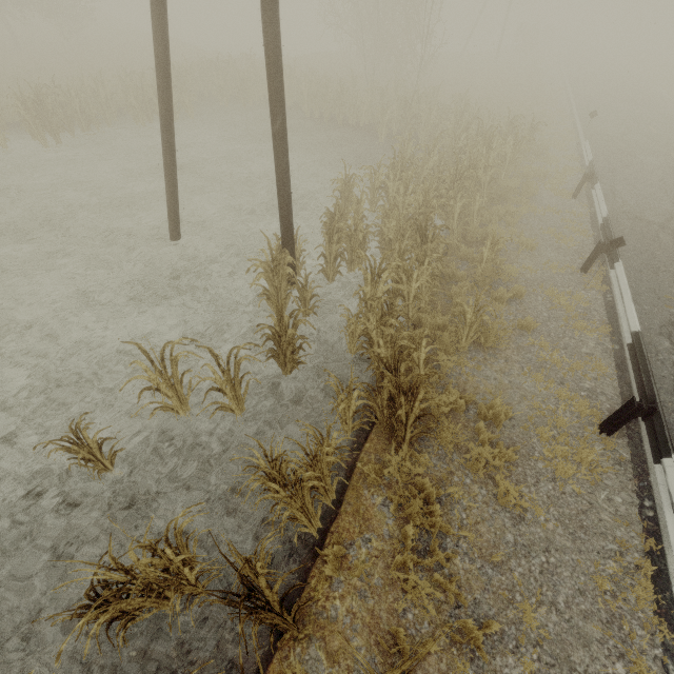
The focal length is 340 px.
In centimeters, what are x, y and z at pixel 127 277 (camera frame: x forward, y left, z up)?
(823, 510, 145)

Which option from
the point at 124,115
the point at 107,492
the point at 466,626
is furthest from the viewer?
the point at 124,115

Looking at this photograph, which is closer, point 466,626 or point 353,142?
point 466,626

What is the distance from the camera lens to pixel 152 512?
183 inches

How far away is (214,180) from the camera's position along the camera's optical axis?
40.2 feet

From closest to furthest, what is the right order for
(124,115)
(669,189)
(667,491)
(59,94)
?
(667,491) → (669,189) → (59,94) → (124,115)

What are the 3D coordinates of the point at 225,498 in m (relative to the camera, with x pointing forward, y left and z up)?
(4.79, 1.58, -2.30)

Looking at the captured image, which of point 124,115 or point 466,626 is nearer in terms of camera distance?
point 466,626

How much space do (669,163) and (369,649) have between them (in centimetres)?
2045

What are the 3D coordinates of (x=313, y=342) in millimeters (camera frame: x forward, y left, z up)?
(6961, 489, -120)

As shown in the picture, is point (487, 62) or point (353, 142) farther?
point (487, 62)

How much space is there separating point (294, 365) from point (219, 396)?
1.42 m

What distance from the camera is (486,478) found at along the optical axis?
16.0 ft

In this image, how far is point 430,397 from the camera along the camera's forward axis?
5.28 metres

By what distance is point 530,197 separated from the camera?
11.9 m

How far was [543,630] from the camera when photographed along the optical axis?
3678mm

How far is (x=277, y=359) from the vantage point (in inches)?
239

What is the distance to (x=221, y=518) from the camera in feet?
15.1

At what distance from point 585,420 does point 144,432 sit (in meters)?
7.20

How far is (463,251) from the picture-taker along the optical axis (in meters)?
8.88

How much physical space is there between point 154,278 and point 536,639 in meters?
9.35
